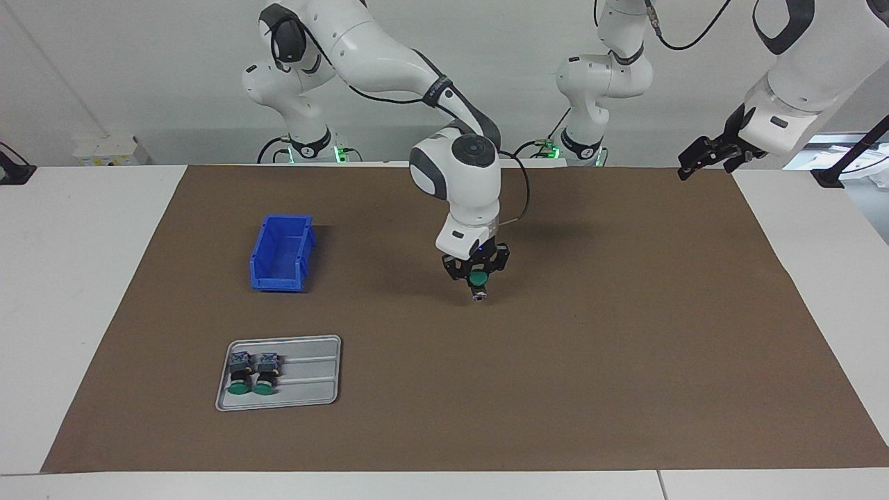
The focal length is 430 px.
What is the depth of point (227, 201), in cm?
114.7
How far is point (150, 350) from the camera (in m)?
0.904
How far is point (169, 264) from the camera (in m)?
1.028
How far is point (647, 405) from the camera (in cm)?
85.5
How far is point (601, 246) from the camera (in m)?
1.080
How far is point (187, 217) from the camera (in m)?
1.114
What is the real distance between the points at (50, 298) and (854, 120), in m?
3.204
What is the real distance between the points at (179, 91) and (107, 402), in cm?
131.7
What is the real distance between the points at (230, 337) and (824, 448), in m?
1.212
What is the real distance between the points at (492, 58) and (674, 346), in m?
1.226
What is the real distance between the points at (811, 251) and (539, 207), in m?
0.701
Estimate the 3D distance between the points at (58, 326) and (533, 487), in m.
1.044
